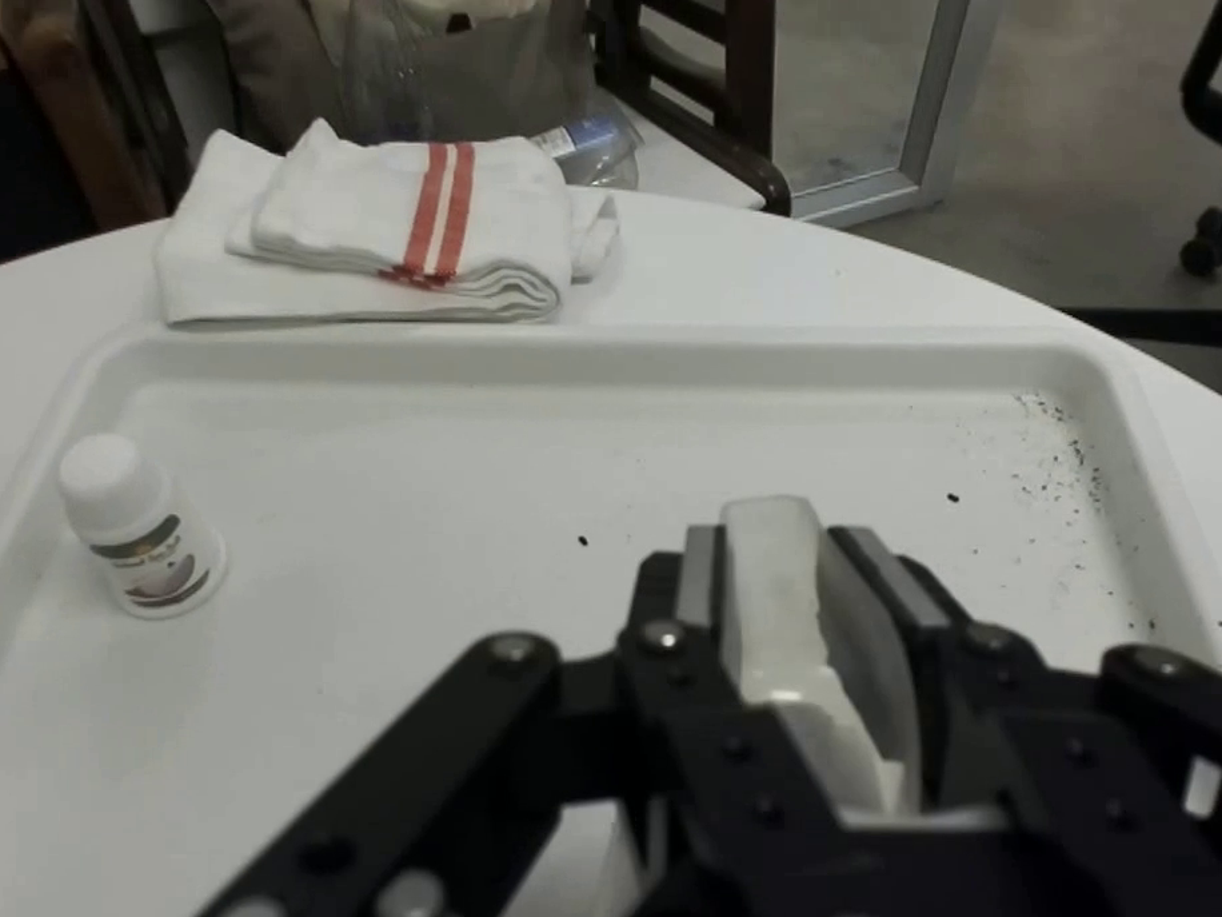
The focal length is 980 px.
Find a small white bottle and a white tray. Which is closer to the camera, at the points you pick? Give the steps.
Small white bottle: at (150, 538), depth ≈ 34.6 cm
White tray: at (440, 475), depth ≈ 42.1 cm
Depths: 34.6 < 42.1
Closer to the camera: small white bottle
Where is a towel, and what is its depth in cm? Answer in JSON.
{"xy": [222, 284], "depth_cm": 44.3}
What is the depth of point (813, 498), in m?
0.400
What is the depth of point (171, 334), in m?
0.451
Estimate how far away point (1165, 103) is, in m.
2.096
